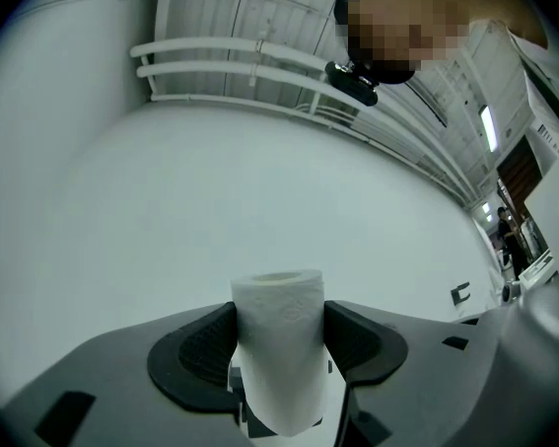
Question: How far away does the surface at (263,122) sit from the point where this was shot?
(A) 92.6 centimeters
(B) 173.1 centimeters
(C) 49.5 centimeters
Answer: A

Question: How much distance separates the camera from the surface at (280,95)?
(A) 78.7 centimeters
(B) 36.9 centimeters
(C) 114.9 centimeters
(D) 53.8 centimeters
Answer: C

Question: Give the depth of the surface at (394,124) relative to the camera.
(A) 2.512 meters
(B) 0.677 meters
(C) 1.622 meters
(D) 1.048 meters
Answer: D

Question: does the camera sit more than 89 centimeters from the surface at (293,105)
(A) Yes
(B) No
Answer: A

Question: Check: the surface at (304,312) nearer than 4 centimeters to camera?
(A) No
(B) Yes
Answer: A

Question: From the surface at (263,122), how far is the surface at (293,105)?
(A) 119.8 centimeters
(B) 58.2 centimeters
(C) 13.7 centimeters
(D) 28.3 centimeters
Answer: B

